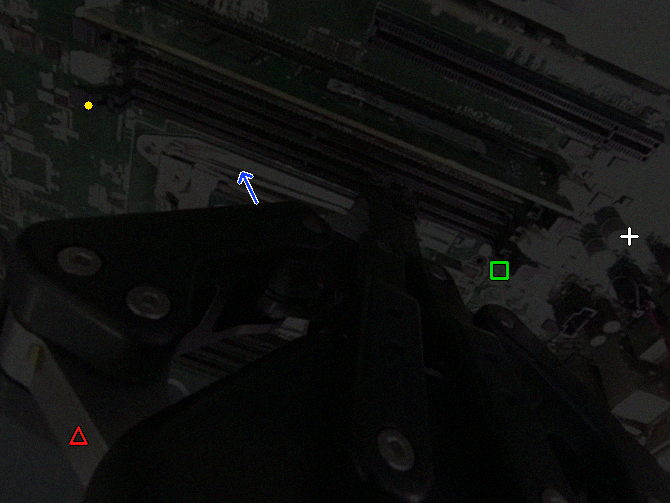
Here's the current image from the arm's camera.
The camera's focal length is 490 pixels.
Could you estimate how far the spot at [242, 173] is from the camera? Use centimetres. 17.0 cm.
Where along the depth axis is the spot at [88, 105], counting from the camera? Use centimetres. 14.4 cm.
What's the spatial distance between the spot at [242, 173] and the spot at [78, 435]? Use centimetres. 11.5 cm.
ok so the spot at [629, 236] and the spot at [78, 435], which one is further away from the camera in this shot The spot at [629, 236].
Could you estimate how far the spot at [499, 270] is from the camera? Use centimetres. 18.1 cm.
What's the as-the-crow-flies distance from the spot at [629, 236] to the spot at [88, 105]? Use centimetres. 17.5 cm.
